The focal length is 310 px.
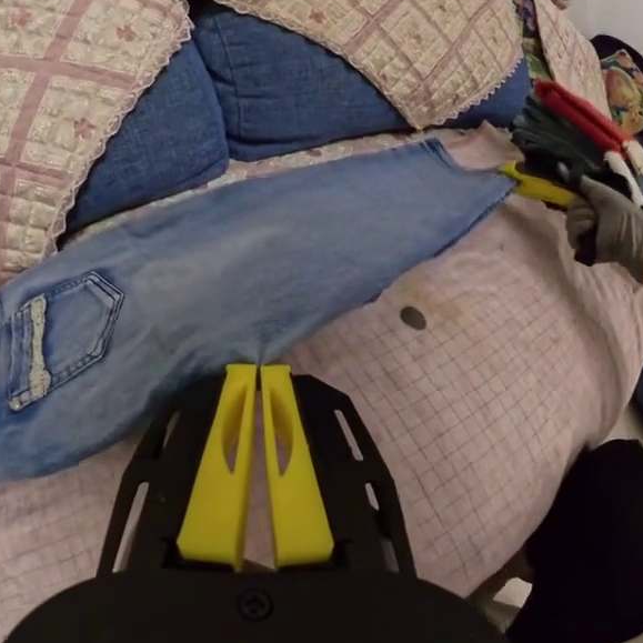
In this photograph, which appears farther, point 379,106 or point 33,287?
point 379,106

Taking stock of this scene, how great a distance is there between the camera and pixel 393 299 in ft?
1.686

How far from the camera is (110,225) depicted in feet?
1.860

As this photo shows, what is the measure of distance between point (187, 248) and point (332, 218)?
0.908ft

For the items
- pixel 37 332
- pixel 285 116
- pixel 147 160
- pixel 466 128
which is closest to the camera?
pixel 37 332

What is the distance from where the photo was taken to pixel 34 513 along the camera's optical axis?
24.9 centimetres

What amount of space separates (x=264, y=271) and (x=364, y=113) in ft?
1.942

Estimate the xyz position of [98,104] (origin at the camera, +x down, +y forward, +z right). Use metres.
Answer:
(-0.434, 0.415, -0.389)

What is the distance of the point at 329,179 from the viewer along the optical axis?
65.6 centimetres

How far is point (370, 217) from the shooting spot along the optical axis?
1.993 feet

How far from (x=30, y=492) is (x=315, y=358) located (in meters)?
0.469

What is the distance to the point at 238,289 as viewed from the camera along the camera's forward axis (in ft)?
1.561

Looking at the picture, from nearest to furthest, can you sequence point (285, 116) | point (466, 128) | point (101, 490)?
point (101, 490)
point (285, 116)
point (466, 128)

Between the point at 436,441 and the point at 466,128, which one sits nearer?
the point at 436,441

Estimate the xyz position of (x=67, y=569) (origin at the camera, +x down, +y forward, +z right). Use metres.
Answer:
(0.312, 0.221, -0.312)

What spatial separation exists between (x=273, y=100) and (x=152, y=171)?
1.101 feet

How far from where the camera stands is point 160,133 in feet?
1.755

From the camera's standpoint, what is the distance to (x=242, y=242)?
1.753 ft

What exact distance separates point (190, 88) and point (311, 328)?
1.953 feet

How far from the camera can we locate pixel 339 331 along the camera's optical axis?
467 millimetres

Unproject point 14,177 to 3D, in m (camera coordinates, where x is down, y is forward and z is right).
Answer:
(-0.301, 0.362, -0.541)

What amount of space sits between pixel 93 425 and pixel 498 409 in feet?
1.881

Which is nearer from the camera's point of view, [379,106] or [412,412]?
[412,412]
